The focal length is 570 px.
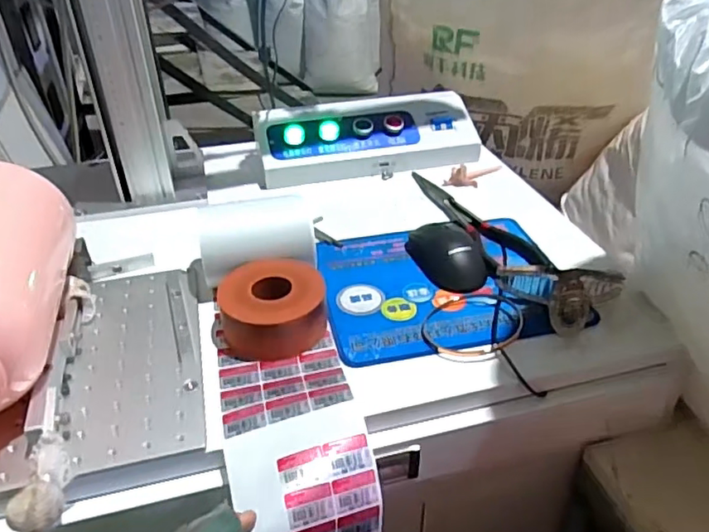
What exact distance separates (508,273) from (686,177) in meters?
0.203

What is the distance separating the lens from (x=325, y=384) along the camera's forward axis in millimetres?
485

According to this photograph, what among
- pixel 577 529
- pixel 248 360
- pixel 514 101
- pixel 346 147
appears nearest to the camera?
pixel 248 360

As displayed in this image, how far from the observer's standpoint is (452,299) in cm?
58.4

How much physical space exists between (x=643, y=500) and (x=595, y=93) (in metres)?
0.739

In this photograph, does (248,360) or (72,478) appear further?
(248,360)

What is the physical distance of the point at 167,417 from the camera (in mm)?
463

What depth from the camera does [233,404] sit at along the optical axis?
1.553ft

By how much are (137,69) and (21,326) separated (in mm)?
362

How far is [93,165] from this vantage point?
2.763 feet

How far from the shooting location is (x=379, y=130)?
82.7 centimetres

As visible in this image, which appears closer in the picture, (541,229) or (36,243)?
(36,243)

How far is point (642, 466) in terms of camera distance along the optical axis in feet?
1.775

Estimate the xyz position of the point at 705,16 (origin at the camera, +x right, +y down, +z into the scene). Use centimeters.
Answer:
(20.4, -14.6, 33.4)

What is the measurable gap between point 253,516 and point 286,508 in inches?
0.95

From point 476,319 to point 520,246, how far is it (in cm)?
14.8

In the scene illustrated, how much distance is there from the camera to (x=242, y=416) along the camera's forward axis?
0.460 m

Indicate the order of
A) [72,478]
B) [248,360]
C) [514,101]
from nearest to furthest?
1. [72,478]
2. [248,360]
3. [514,101]

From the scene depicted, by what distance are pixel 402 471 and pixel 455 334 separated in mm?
134

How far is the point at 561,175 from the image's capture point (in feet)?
3.699

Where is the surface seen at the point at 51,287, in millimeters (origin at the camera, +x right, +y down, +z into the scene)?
(-261, 19, 494)

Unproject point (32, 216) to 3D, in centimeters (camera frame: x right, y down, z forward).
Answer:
(-28.4, -4.4, 50.7)

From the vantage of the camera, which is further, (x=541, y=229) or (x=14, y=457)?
(x=541, y=229)
